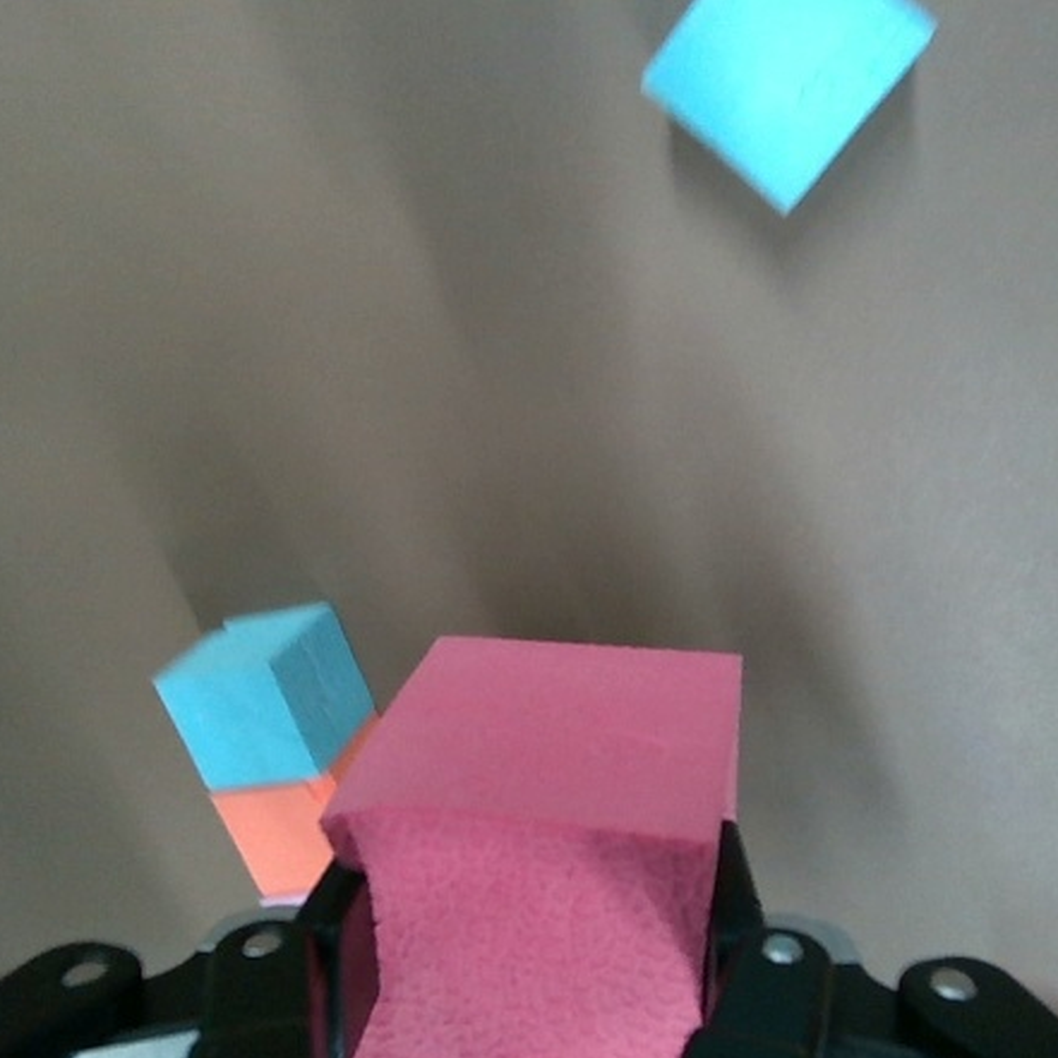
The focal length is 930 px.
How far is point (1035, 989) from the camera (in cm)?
44.4
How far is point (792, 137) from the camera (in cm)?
27.4
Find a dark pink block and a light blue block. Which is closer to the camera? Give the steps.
Dark pink block: at (531, 809), depth ≈ 12.9 cm
Light blue block: at (265, 701), depth ≈ 39.6 cm
Comparison: 12.9 < 39.6
Closer: dark pink block
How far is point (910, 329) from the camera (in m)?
0.34
